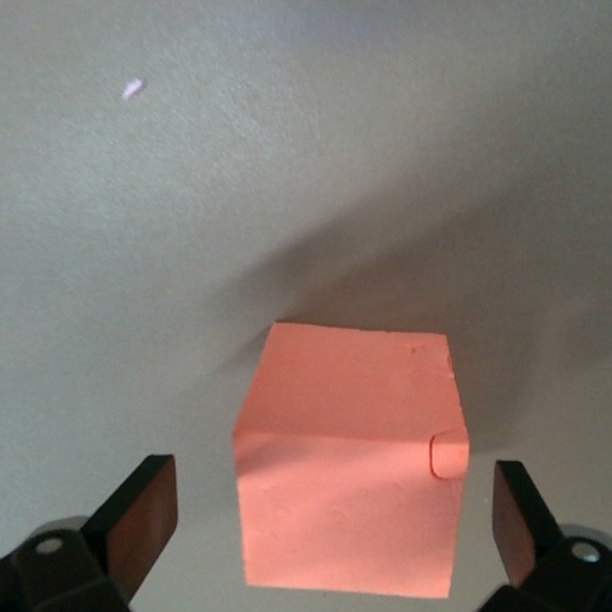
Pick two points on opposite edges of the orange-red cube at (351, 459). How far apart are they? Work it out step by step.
Real size ≈ 6.2 cm
Edge pixels: (233, 451), (466, 468)
Apparent size = √((466 − 233)² + (468 − 451)²) = 234 px
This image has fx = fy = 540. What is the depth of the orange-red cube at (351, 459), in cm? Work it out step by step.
Distance = focal length × real size / apparent size = 540 × 6.2 / 234 = 14.3 cm
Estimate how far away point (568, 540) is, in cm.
10.9
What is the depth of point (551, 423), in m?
0.208
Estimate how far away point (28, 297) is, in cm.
19.1
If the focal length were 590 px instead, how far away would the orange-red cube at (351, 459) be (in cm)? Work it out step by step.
Distance = focal length × real size / apparent size = 590 × 6.2 / 234 = 15.6 cm
